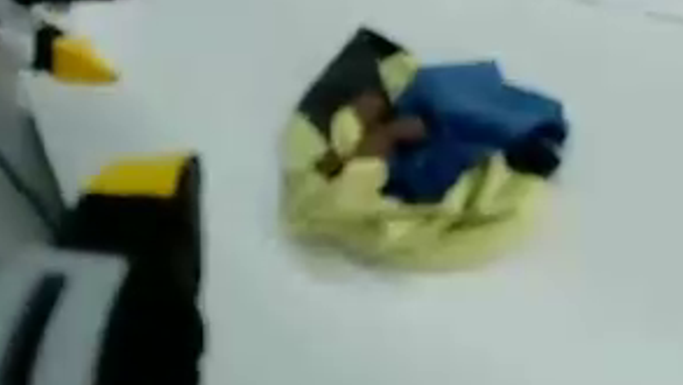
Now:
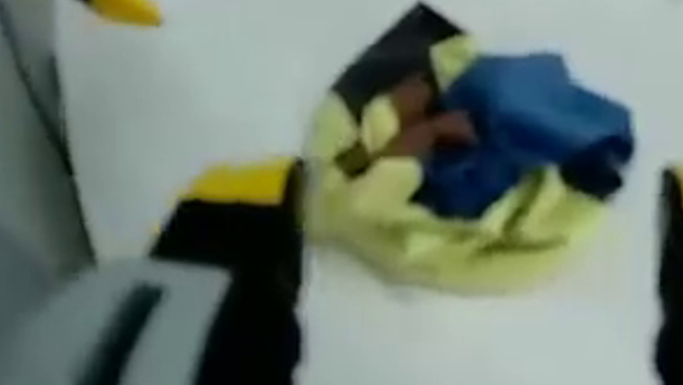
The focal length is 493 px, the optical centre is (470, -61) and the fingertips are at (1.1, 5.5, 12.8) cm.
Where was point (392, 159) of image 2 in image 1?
[361, 160]
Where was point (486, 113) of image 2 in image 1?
[433, 114]
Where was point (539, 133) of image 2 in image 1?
[481, 127]
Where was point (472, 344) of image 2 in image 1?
[451, 307]
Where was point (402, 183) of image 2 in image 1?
[371, 179]
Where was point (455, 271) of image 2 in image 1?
[429, 250]
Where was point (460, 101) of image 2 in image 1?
[410, 107]
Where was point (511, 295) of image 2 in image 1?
[476, 265]
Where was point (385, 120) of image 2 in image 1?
[351, 128]
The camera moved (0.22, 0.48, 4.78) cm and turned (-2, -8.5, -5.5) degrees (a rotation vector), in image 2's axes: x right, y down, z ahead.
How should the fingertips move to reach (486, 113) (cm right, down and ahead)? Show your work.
In image 1: (433, 114)
Lens distortion: small
Without the rotation = (433, 114) rotated by (2, 8.5, 5.5) degrees = (491, 94)
Disparity in y = 94 - 113 = -19 px
Pixels from centre = 94 - (-61) = 155 px
Depth = (focal length × move down - pixels from centre × move ahead) / disparity = (493 × 0.48 - 155 × 4.78) / (-19) = (236.64 - 740.9) / (-19) = -504.26 / (-19) = 26.5 cm
Right of the camera ≈ 0.9 cm
Down from the camera ≈ 9.8 cm
From the fingertips = (right, down, depth) - fingertips = (0.9, 9.8, 26.5) - (1.1, 5.5, 12.8) = (-0.2, 4.3, 13.7) cm
Between the fingers? no
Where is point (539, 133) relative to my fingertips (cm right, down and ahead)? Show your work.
In image 1: (481, 127)
Lens distortion: too large to triangulate
Depth by eye ≈ 25.6 cm
Right of the camera ≈ 3.8 cm
Down from the camera ≈ 10.7 cm
From the fingertips = (right, down, depth) - fingertips = (3.8, 10.7, 25.6) - (1.1, 5.5, 12.8) = (2.7, 5.2, 12.8) cm
Between the fingers? no
